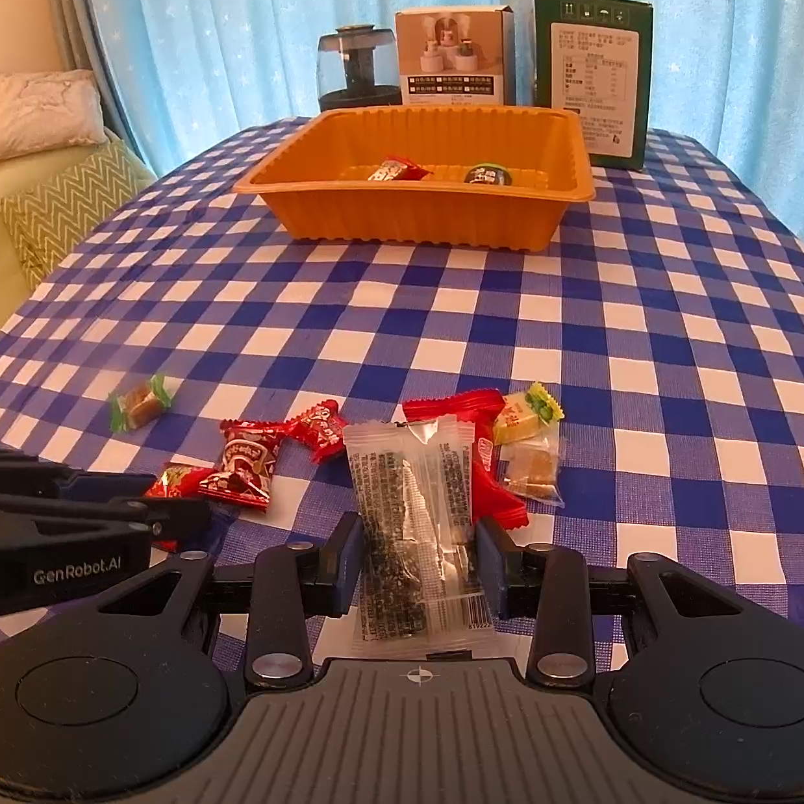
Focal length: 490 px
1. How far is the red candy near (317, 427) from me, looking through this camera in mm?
228 mm
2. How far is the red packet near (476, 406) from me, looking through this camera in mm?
208 mm
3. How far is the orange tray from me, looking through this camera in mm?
467 mm
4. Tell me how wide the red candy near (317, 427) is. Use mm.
24 mm
